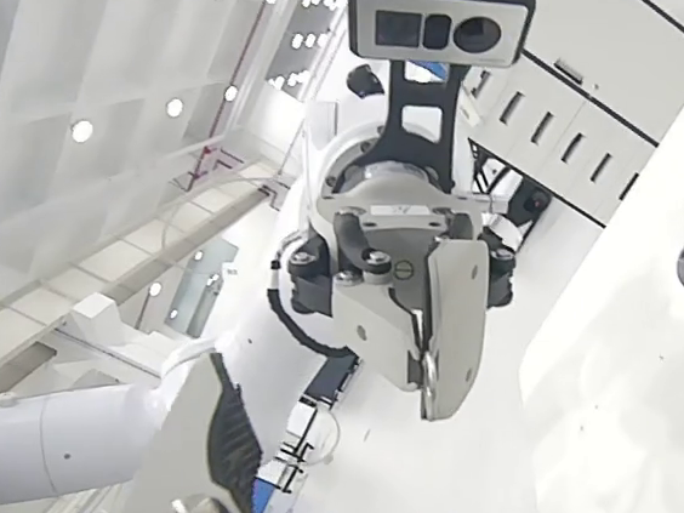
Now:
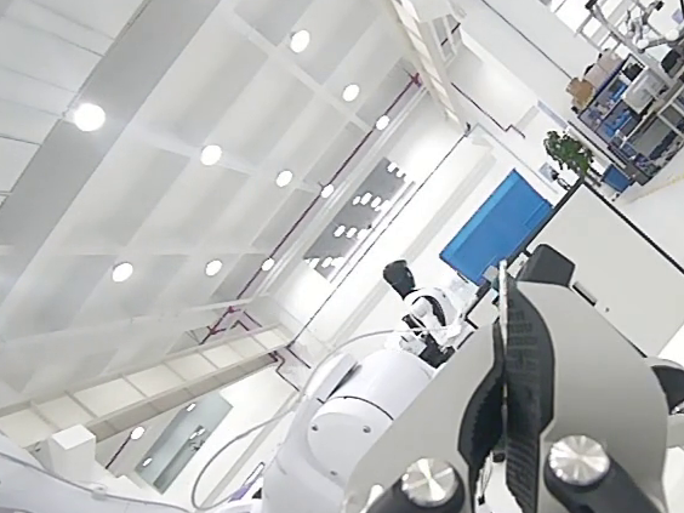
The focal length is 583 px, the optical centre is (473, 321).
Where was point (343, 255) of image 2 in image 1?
[308, 68]
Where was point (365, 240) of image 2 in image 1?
[327, 47]
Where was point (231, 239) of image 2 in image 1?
[184, 72]
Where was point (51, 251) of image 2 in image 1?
out of view
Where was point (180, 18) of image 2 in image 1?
out of view
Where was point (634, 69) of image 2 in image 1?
out of view
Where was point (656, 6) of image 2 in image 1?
out of view
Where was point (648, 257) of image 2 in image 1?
[645, 16]
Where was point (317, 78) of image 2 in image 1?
out of view
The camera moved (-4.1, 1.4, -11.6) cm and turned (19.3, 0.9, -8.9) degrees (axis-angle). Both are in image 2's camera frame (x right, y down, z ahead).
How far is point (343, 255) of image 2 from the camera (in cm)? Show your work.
Match in image 1: (308, 68)
Lens distortion: small
Corrected for the turn = (308, 68) rotated by (-19.3, -0.9, 8.9) degrees = (336, 257)
Disparity in x = 336 − 343 = -7 px, too small to triangulate
Estimated depth ≈ 609.2 cm
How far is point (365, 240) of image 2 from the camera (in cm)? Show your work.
Match in image 1: (327, 47)
Lens distortion: small
Corrected for the turn = (327, 47) rotated by (-19.3, -0.9, 8.9) degrees = (357, 242)
Disparity in x = 357 − 365 = -8 px, too small to triangulate
Estimated depth ≈ 602.4 cm
